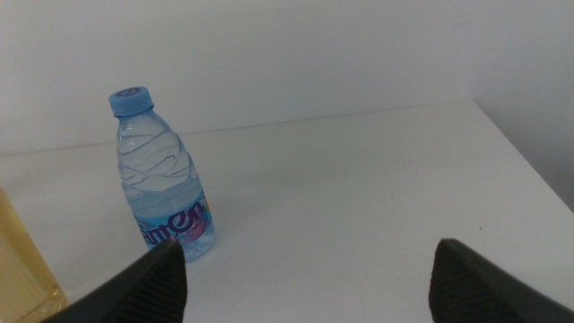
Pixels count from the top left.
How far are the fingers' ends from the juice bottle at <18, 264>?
30.1 centimeters.
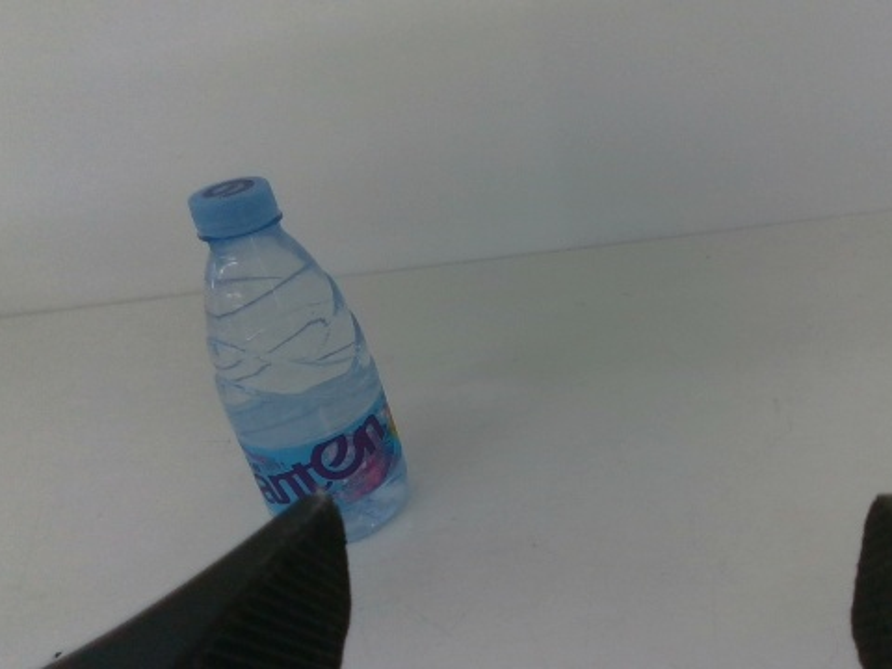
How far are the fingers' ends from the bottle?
24.7 centimeters.
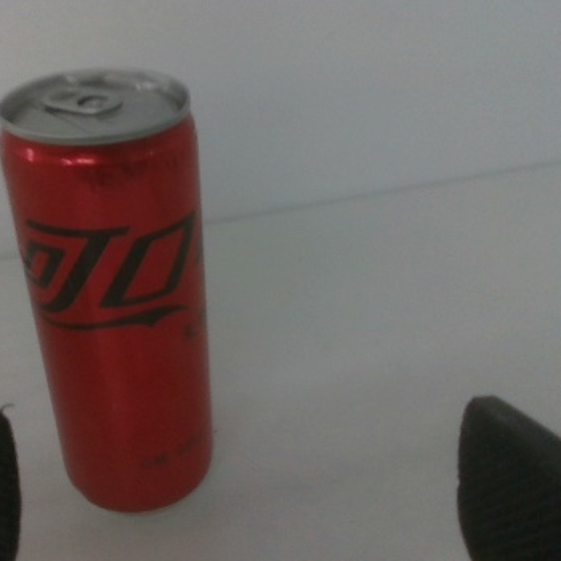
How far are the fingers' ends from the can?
9.2 centimeters.
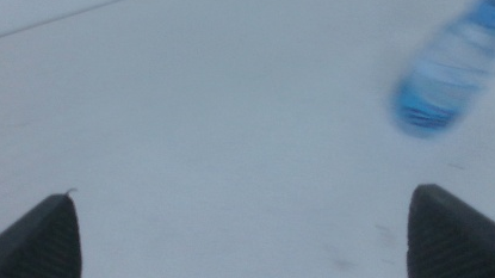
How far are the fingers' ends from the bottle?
38.0 centimeters.
